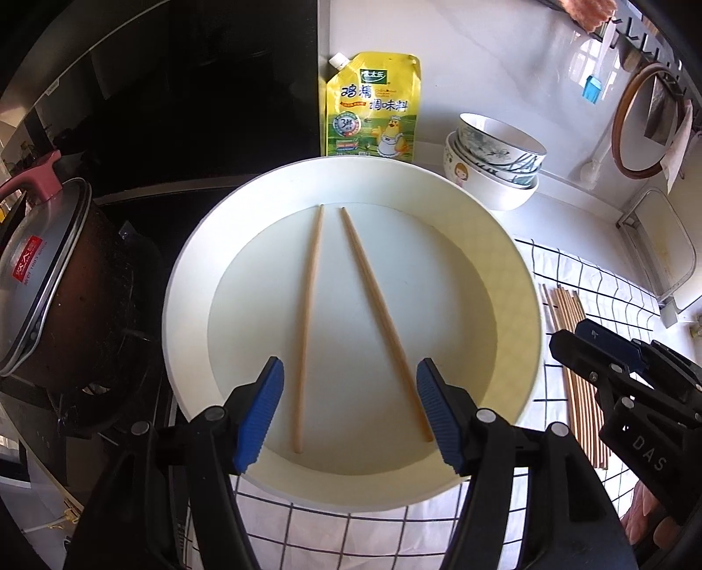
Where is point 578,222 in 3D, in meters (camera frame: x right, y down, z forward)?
(0.426, -0.134, 0.358)

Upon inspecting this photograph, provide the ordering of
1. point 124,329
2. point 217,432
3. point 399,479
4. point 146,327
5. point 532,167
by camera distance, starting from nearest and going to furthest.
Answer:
1. point 217,432
2. point 399,479
3. point 124,329
4. point 146,327
5. point 532,167

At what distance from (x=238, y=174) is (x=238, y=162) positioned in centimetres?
2.0

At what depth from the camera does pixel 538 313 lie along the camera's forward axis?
171 millimetres

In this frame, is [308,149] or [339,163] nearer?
[339,163]

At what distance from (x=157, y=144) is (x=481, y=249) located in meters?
0.45

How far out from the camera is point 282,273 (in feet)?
0.79

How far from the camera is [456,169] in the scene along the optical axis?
279mm

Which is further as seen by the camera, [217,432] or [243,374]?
[243,374]

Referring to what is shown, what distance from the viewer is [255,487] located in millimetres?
167

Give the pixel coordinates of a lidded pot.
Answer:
(39, 272)

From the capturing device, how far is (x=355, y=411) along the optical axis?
0.19m

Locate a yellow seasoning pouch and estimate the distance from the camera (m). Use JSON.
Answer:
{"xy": [370, 105], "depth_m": 0.291}

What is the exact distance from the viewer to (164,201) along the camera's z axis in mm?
321

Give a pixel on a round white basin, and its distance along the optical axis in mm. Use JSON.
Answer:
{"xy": [197, 280], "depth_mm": 200}

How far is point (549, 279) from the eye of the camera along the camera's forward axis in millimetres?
280

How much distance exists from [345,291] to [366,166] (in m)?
0.13

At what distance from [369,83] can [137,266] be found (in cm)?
34.8

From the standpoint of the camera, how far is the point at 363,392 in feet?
0.64

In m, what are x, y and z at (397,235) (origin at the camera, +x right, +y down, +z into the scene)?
(0.047, -0.059, 0.266)
